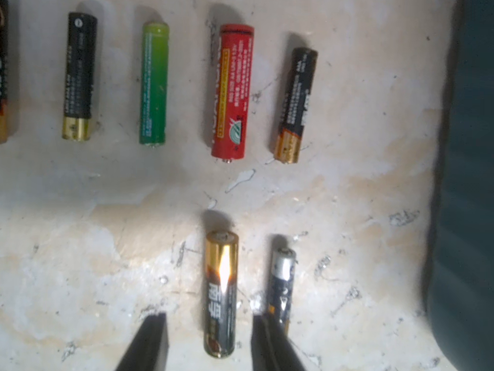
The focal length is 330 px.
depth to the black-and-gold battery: 134 millimetres
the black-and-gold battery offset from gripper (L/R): right 1 millimetre
